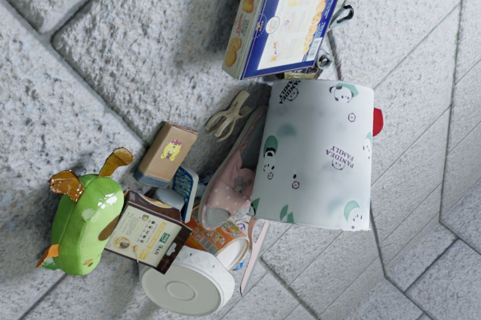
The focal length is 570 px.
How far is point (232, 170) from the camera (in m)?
1.10
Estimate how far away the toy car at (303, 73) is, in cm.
108.8
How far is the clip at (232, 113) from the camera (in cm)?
103.8
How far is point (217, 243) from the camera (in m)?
1.17
